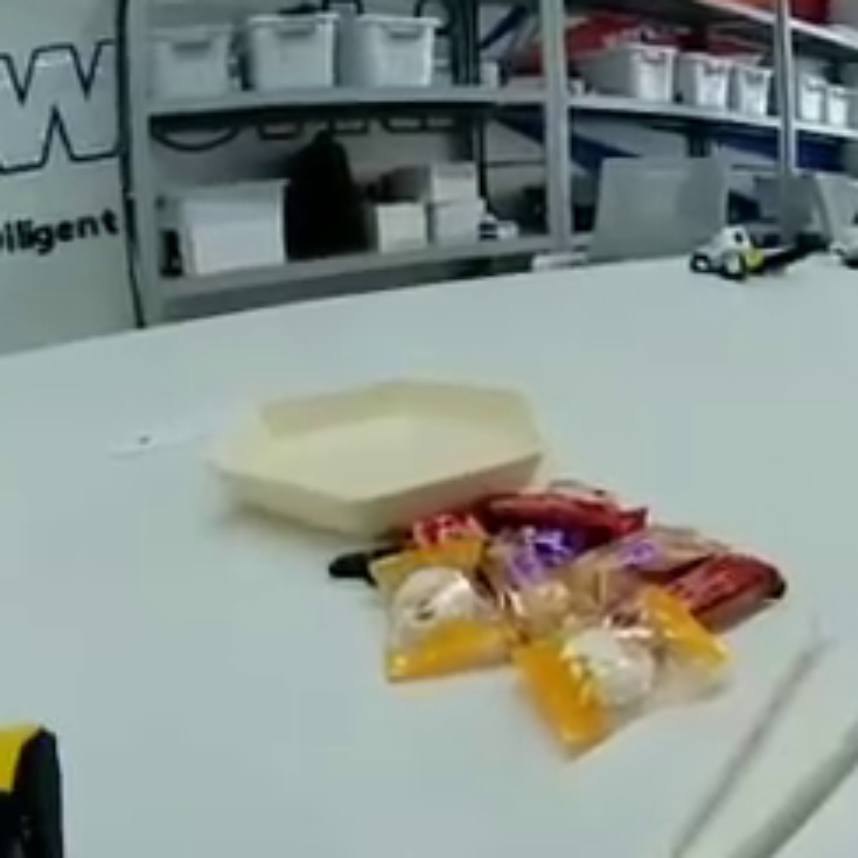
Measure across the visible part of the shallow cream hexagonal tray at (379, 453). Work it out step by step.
Real size ≈ 19.6 cm
Edge pixels: (225, 486), (540, 434)
Size in pixels = √((540 - 225)² + (486 - 434)²) = 319 px
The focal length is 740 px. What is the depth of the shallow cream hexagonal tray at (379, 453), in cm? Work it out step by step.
Distance from the camera = focal length × real size / size in pixels = 740 × 19.6 / 319 = 45.5 cm
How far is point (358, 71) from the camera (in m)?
2.147
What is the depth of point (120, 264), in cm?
241.5
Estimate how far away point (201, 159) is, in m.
2.471
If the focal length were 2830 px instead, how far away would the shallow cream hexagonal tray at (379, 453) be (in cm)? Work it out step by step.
Distance from the camera = focal length × real size / size in pixels = 2830 × 19.6 / 319 = 173.9 cm
